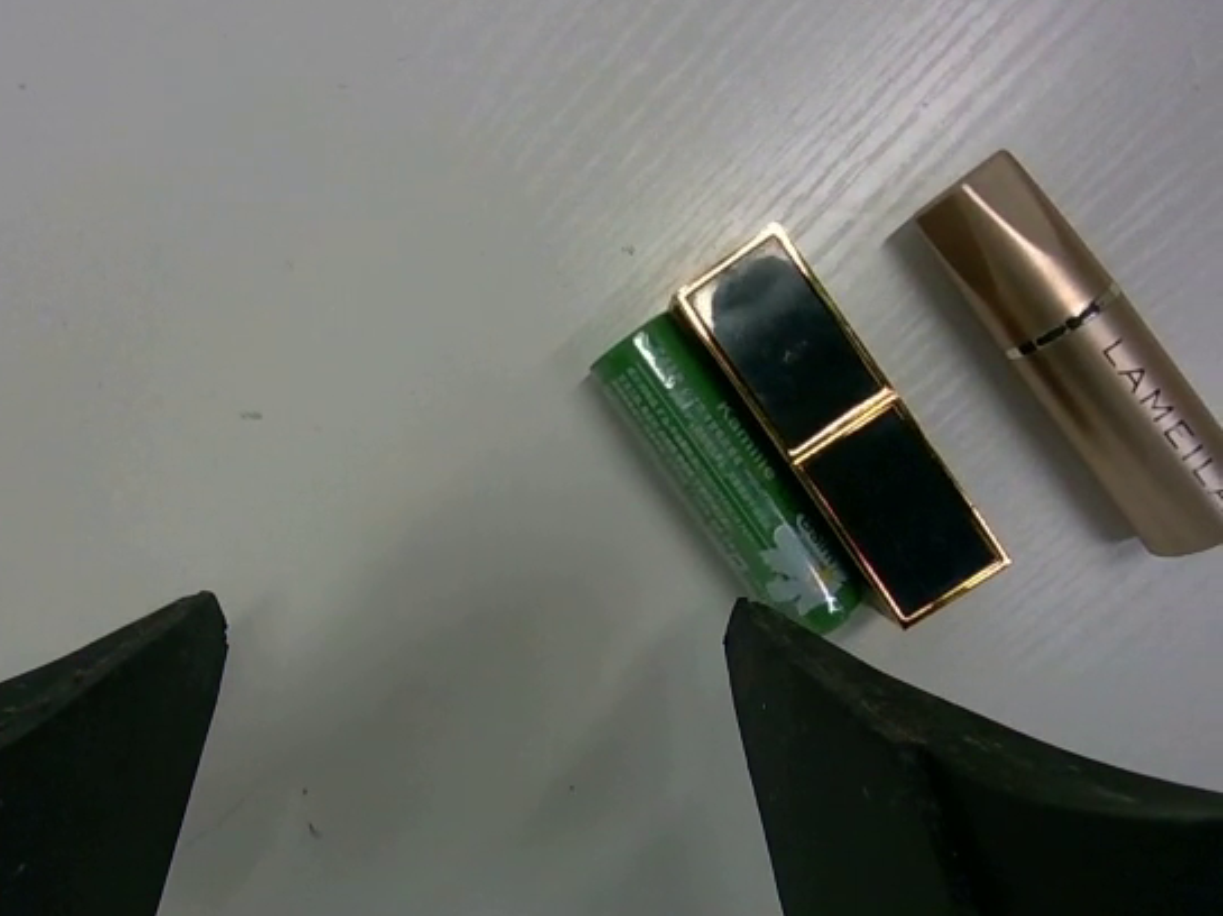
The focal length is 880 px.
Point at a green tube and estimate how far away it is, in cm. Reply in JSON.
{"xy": [656, 378], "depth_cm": 16.3}
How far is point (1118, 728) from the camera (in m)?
0.175
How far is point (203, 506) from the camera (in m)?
0.194
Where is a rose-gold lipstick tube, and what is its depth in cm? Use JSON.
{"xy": [1055, 310], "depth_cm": 15.4}
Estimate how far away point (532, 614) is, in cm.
18.8
